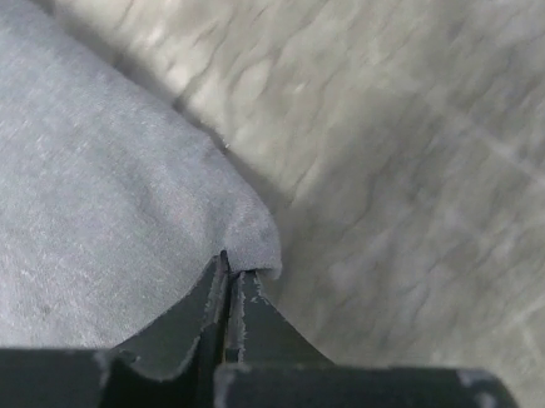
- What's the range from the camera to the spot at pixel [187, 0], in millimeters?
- 142 mm or so.
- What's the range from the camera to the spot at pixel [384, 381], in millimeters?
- 33 mm or so.
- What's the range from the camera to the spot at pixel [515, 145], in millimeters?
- 139 mm or so.
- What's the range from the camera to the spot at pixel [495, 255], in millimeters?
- 146 mm or so.
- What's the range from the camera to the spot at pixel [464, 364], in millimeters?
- 153 mm or so.
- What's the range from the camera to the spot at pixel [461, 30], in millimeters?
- 135 mm or so.
